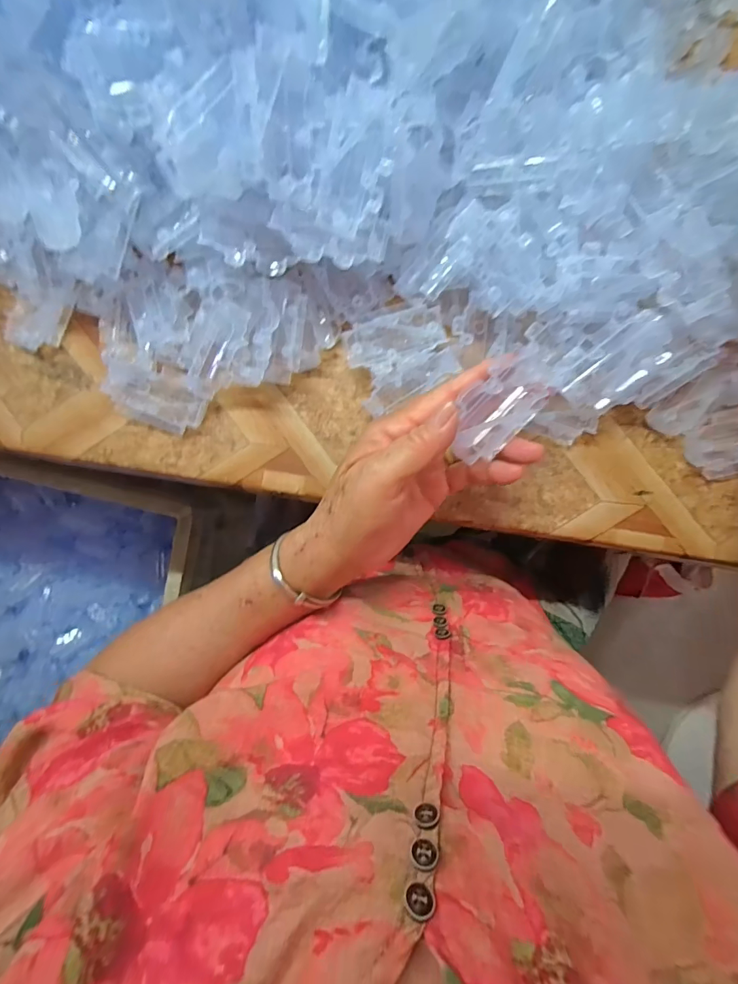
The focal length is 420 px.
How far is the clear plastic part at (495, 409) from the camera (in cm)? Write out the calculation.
Edges: (537, 358), (453, 458)
Real size ≈ 7.6 cm
Size in pixels = √((537 - 453)² + (458 - 358)²) = 131 px
Distance = focal length × real size / size in pixels = 420 × 7.6 / 131 = 24.4 cm
